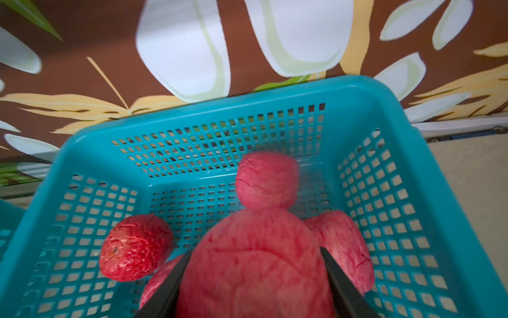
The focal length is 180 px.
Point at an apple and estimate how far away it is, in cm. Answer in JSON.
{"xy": [253, 242], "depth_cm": 7.0}
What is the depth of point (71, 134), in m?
0.252
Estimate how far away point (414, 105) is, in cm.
23.3
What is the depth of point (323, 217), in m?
0.165
